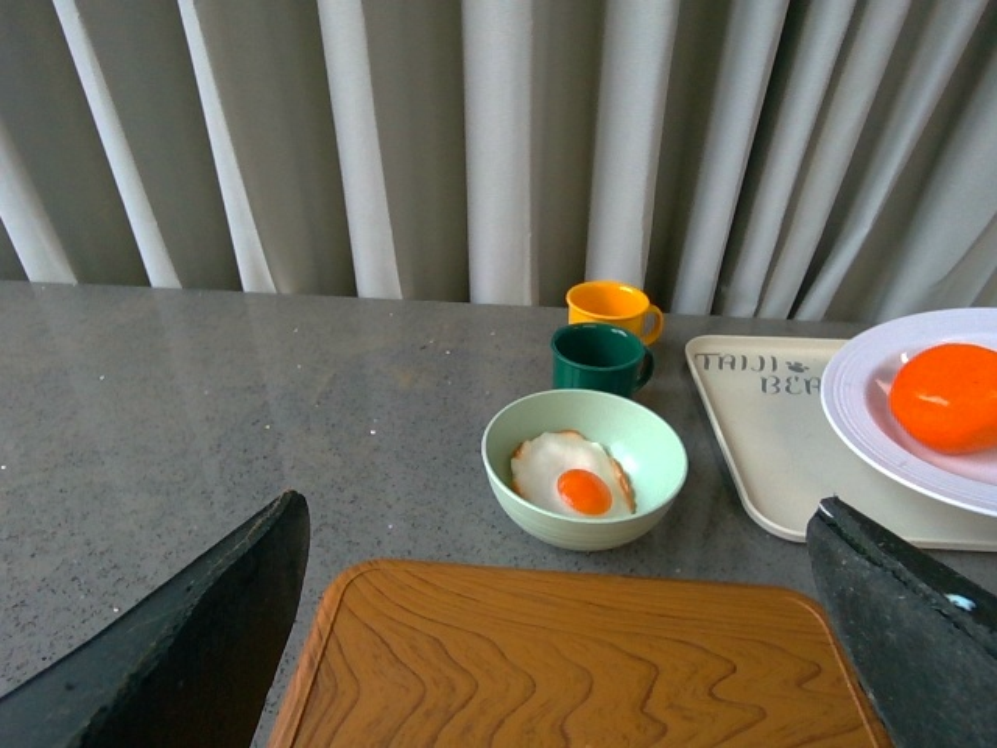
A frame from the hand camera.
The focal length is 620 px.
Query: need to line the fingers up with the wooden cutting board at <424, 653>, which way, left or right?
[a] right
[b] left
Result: b
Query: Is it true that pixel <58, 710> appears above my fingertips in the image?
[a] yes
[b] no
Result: b
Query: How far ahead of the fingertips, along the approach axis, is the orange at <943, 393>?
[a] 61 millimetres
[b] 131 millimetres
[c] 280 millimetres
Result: c
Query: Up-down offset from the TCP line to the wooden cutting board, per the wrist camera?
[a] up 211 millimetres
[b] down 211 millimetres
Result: b
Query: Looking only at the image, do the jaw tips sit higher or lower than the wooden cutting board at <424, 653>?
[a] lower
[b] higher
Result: b
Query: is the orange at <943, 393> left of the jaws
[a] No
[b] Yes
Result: a
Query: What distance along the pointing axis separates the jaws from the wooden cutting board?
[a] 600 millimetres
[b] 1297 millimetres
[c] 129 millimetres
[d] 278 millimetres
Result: c
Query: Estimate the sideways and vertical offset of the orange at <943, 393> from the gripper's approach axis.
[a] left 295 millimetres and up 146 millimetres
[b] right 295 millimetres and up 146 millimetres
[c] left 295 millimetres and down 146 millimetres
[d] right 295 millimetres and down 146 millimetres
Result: d
